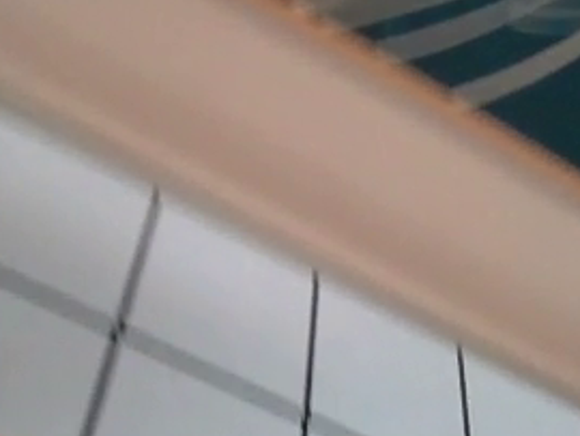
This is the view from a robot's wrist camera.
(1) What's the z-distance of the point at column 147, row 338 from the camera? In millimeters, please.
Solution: Roughly 380 millimeters.
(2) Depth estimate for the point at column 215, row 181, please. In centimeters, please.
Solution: Close to 47.4 centimeters.
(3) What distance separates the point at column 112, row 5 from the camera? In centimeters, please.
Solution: Somewhere near 42.1 centimeters.
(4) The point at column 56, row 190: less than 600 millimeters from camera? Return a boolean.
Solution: true
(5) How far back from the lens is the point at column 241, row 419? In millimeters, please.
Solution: The point at column 241, row 419 sits about 379 millimeters away.
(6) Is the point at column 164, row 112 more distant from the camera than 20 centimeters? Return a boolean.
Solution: true
